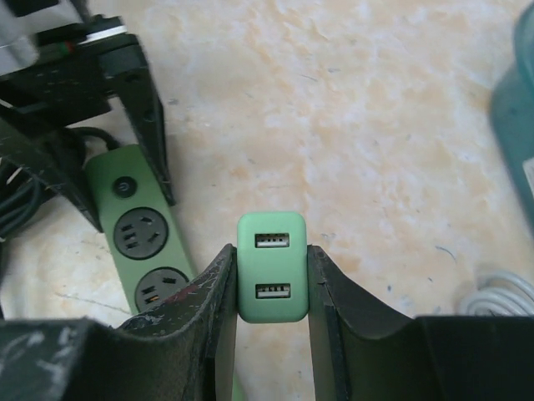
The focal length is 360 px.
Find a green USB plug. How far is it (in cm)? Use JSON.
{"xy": [273, 294], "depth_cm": 12.7}
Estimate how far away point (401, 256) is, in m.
0.291
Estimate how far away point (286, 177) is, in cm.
29.8
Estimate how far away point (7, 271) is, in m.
0.258
